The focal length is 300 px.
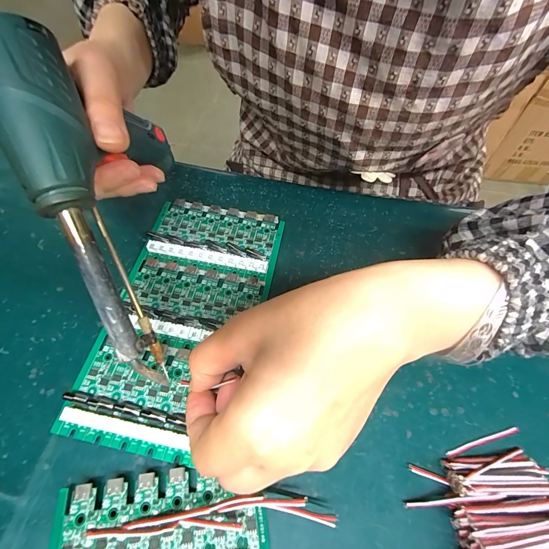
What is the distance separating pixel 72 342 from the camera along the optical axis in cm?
20.2

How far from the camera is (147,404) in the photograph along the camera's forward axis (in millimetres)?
180

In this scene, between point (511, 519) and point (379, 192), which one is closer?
point (511, 519)

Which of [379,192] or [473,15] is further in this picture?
[379,192]

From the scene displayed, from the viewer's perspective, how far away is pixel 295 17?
0.621 ft

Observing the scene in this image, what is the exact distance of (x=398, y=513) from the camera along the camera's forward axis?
16.1 centimetres

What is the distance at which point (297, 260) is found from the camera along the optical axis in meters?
0.24

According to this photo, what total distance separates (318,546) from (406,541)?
46 mm

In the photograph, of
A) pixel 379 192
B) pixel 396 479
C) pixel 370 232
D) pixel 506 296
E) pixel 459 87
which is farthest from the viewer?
pixel 379 192

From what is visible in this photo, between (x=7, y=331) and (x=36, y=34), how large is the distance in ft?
0.59

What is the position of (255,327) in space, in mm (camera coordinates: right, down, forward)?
(-9, 25, 143)

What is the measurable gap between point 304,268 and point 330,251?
0.03 meters

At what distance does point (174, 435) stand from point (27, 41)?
0.21 m

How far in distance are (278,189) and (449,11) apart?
0.16 metres

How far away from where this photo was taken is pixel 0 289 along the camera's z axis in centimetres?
22.1

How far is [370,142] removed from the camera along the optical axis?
236 millimetres

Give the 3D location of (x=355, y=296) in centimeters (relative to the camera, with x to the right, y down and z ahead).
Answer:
(3.5, 1.0, 13.4)

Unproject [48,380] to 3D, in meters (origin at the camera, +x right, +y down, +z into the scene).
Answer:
(-0.146, 0.069, 0.189)

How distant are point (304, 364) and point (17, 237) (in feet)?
0.86

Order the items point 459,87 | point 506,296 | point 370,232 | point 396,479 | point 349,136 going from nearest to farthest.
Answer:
point 506,296 → point 396,479 → point 459,87 → point 349,136 → point 370,232

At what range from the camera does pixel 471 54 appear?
17.2 cm

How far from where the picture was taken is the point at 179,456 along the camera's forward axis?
16.7cm

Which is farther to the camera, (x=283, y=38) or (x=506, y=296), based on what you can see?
(x=283, y=38)
